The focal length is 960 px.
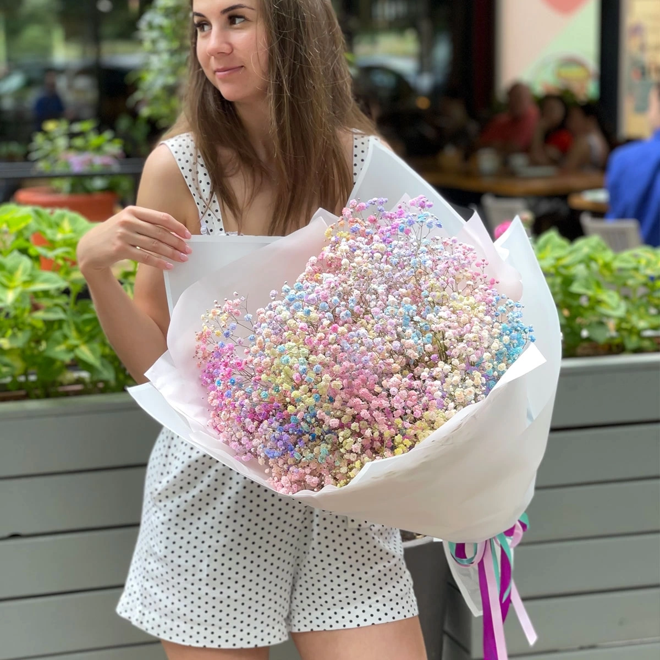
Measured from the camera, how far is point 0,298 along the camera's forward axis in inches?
72.2

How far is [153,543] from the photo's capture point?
155 centimetres

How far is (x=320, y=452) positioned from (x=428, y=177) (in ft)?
24.7

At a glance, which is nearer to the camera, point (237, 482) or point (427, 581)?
point (237, 482)

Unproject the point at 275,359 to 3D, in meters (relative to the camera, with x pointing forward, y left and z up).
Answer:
(1.18, 0.07, -0.04)

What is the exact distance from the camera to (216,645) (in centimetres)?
149

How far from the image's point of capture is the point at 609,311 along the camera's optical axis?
2.09m

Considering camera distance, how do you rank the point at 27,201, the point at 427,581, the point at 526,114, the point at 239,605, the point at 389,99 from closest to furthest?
the point at 239,605
the point at 427,581
the point at 27,201
the point at 526,114
the point at 389,99

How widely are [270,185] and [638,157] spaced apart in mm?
3599

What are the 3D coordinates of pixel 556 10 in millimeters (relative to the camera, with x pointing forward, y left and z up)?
(10352, -2448, 3460)

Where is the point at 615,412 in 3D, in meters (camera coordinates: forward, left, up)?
(2.10, -0.63, -0.18)

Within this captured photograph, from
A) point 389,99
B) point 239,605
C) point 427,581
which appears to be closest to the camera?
point 239,605

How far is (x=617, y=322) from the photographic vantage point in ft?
7.25

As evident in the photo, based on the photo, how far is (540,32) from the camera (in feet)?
35.3

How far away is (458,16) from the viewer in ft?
39.0

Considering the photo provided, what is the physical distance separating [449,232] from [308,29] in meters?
0.39

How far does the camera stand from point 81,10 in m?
9.29

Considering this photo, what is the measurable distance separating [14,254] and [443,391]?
1118 millimetres

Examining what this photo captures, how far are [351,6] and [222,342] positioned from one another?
11.1 metres

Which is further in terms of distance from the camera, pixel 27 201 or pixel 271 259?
pixel 27 201

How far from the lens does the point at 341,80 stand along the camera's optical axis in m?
1.60

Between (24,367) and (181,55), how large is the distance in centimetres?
186
